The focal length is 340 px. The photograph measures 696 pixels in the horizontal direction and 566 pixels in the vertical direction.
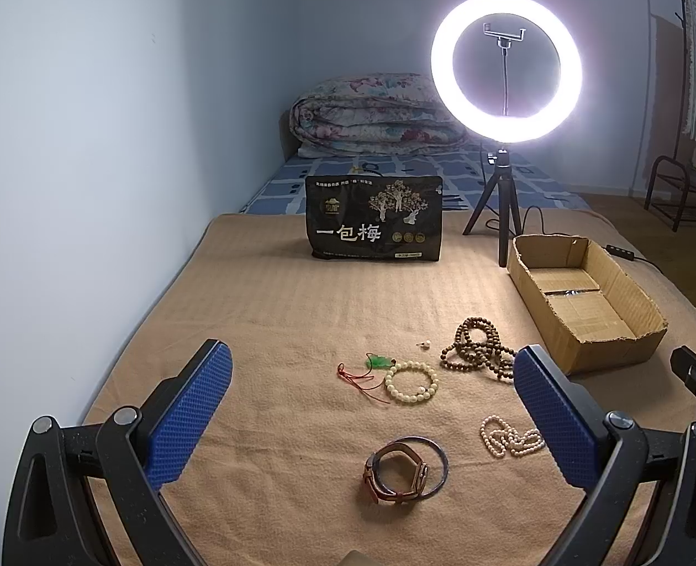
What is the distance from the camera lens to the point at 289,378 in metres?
0.392

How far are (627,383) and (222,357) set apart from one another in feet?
1.489

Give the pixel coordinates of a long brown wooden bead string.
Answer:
(478, 349)

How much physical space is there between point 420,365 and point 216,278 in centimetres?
37.8

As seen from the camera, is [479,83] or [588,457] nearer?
[588,457]

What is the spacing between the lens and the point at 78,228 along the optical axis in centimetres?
34.6

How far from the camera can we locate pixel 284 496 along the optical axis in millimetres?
271

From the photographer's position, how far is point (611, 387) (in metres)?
0.313

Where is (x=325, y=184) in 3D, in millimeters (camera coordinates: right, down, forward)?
(-39, -166, 562)

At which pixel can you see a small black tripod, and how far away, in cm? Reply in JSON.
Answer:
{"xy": [504, 217], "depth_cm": 55.5}

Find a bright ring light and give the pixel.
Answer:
(506, 69)

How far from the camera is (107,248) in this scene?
0.409 metres

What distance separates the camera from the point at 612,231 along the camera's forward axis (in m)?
0.640

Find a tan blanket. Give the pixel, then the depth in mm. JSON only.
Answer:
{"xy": [284, 319], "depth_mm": 481}

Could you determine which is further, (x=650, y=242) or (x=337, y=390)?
(x=650, y=242)

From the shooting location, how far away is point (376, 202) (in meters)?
0.562

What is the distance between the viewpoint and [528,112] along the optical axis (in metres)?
0.460

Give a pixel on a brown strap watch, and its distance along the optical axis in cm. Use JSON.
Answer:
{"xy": [395, 475], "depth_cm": 28.6}

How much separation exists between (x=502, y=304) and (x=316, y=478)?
1.169 ft

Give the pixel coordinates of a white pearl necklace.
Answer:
(511,445)

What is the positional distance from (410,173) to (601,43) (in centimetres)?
159.7

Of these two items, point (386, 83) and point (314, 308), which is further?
point (386, 83)

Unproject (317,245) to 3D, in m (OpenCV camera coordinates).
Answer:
(-0.054, -0.067, 0.605)
